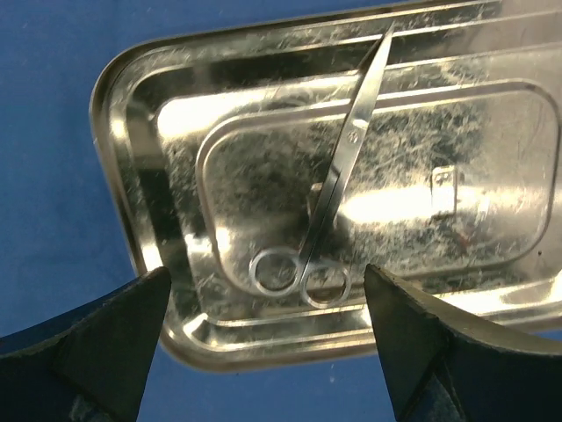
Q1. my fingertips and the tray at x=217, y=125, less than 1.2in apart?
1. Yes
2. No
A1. 2. No

